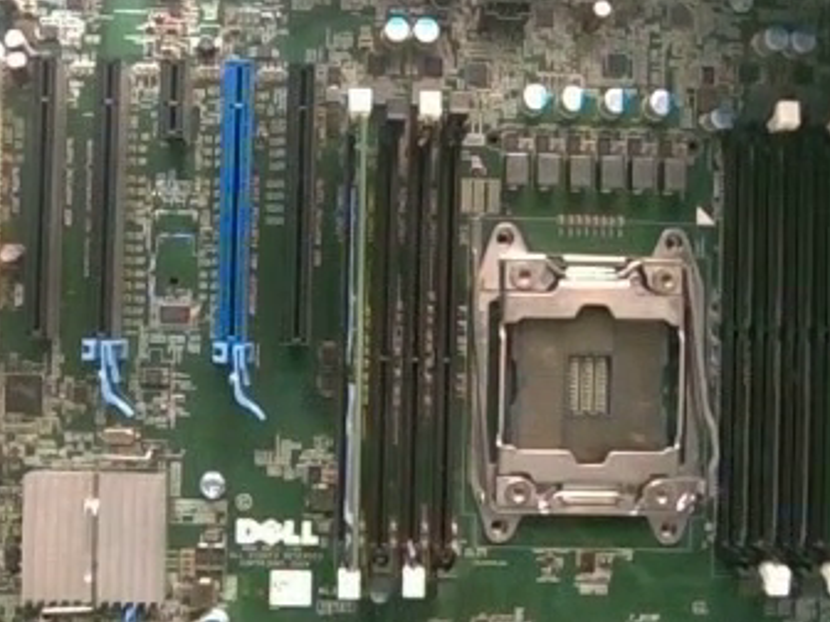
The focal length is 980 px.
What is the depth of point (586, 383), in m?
0.321
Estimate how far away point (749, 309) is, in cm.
32.4
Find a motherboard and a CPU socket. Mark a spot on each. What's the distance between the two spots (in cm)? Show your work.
Motherboard: pixel (342, 331), depth ≈ 32.1 cm
CPU socket: pixel (581, 341), depth ≈ 32.1 cm
Gap across the image ≈ 7.9 cm
Depth gap = 32.1 − 32.1 = 0.0 cm
Straight-line distance = √(gap across the image² + depth gap²) = √(7.9² + 0.0²) = 7.9 cm
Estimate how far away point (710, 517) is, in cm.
32.4
